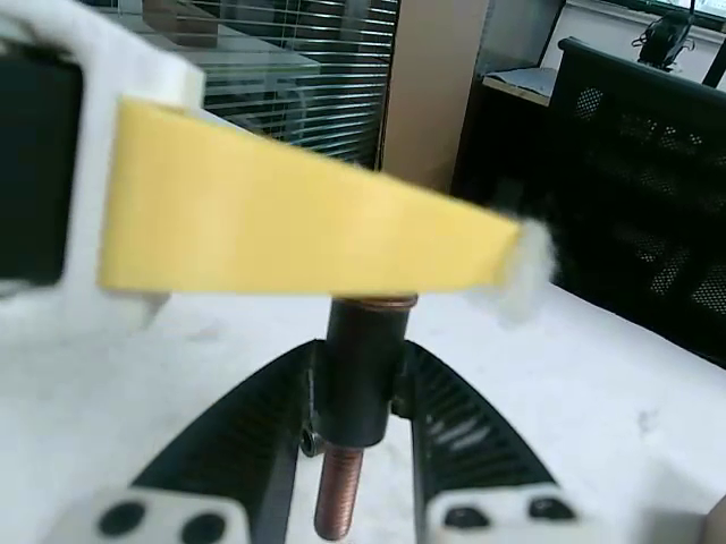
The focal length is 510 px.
- Who is nearer to the camera, the copper bolt at [338, 499] or the point at [106, 374]?
= copper bolt at [338, 499]
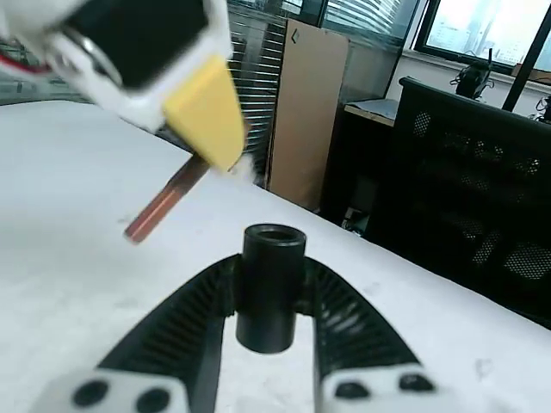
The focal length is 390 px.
- Who is nearer to the camera, the point at [261, 74] or the black sleeve at [271, 297]?
= black sleeve at [271, 297]
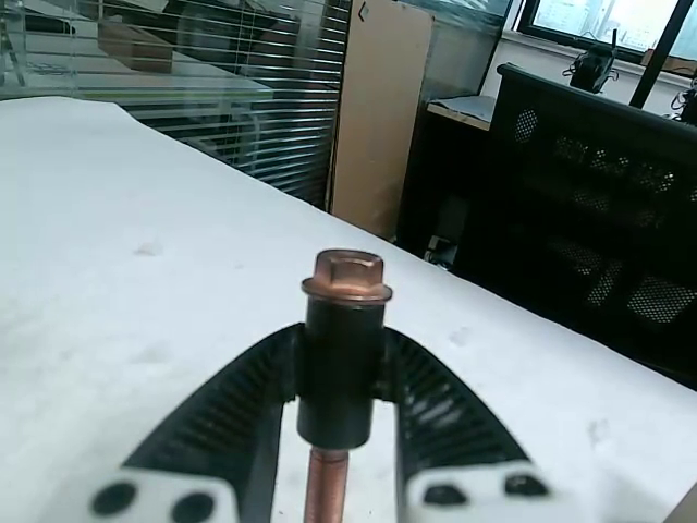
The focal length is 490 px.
- Who is nearer to the camera, the point at [472, 302] or the sleeve at [339, 377]?
= sleeve at [339, 377]
